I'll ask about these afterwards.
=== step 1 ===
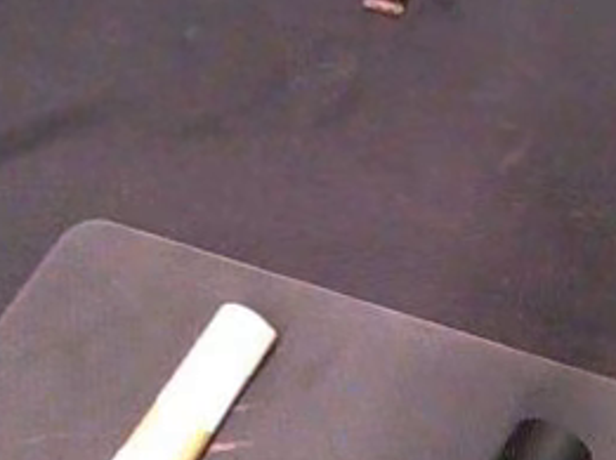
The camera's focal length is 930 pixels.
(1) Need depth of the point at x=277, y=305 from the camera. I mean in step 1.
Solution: 24.1 centimetres.
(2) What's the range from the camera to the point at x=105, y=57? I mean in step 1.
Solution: 30.3 centimetres.
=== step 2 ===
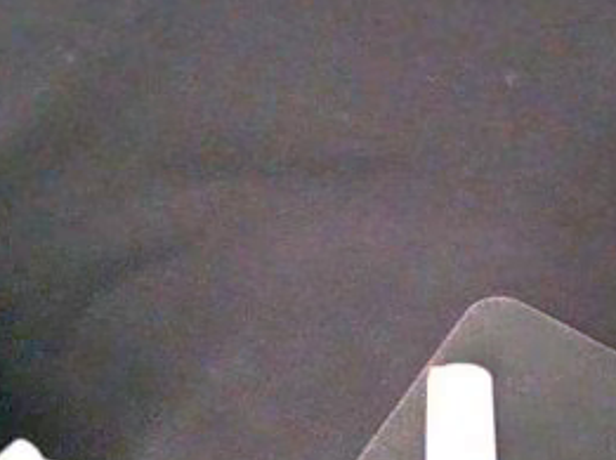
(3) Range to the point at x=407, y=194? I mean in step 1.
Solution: 26.1 centimetres.
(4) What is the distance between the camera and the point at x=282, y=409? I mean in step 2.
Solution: 20.5 centimetres.
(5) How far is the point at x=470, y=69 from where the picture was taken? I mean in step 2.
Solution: 26.5 centimetres.
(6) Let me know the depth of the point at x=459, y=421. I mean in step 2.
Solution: 18.7 centimetres.
